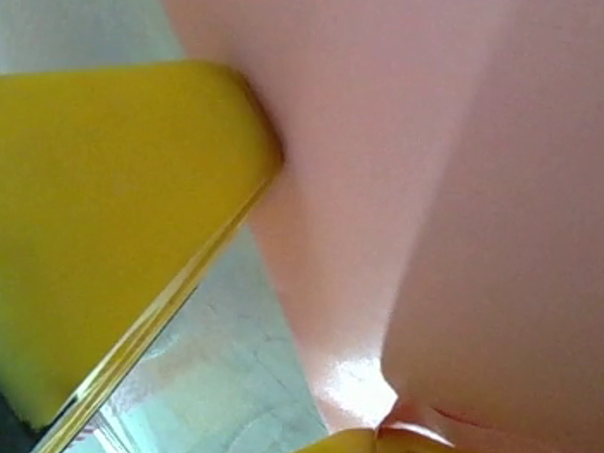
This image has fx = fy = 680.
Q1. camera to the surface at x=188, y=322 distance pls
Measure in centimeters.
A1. 17.2 cm

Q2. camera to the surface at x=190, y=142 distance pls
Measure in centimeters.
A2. 7.5 cm

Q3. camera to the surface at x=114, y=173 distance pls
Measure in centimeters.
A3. 6.9 cm

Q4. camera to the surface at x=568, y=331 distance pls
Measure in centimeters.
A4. 5.8 cm

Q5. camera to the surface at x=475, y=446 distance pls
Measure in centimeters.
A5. 8.1 cm

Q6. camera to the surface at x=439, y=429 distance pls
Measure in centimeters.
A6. 8.7 cm

